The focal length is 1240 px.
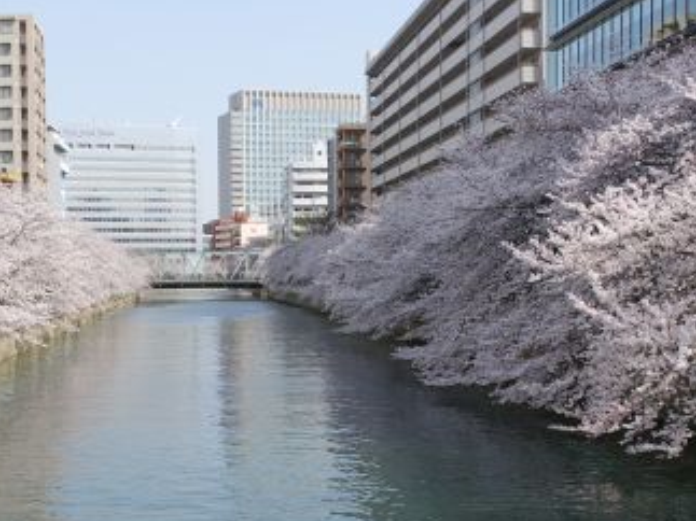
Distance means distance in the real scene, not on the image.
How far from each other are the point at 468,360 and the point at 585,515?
65.6 ft

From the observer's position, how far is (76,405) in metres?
39.4

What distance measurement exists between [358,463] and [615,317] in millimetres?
6343

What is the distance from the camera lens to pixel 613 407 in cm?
2455

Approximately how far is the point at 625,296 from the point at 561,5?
166 ft

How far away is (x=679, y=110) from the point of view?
1326 inches

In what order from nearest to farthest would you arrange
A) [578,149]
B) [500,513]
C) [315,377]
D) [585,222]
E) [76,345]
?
1. [500,513]
2. [585,222]
3. [578,149]
4. [315,377]
5. [76,345]

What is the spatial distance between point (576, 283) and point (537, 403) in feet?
18.1

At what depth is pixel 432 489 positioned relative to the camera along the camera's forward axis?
963 inches

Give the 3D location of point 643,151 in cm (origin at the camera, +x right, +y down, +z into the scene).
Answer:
(749, -272, 3326)

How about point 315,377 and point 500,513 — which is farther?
point 315,377

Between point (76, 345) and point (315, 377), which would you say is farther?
point (76, 345)

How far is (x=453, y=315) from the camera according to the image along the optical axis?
143ft

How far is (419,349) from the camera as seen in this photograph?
49.4 meters

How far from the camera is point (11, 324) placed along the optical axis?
47592 mm

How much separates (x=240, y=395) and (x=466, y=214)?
31.8ft

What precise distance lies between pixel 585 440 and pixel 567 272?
4906 mm

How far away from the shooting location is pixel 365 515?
2194 cm

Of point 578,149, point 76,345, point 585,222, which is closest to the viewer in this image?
point 585,222

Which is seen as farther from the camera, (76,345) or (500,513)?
(76,345)

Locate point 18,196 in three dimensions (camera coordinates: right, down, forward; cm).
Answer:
(-1900, -369, 7078)

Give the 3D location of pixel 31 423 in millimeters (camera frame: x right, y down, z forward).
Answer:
(-9120, 4663, 34887)

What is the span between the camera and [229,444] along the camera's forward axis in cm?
3062
